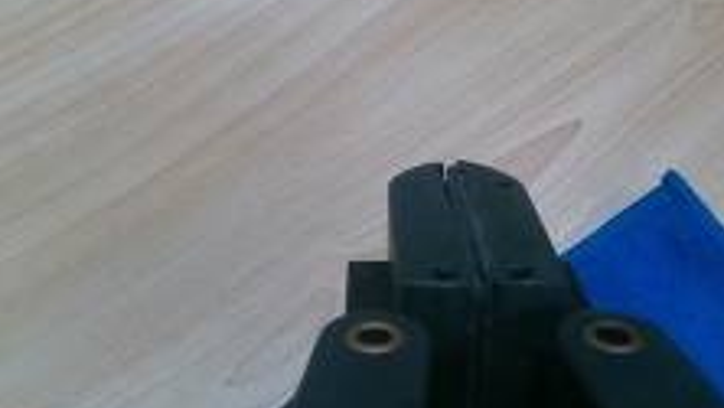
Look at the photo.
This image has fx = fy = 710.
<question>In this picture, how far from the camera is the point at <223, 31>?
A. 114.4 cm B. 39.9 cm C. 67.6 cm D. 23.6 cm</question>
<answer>D</answer>
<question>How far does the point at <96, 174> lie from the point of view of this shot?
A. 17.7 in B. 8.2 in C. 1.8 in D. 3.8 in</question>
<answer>B</answer>
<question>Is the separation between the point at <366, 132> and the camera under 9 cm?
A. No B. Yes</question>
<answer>A</answer>
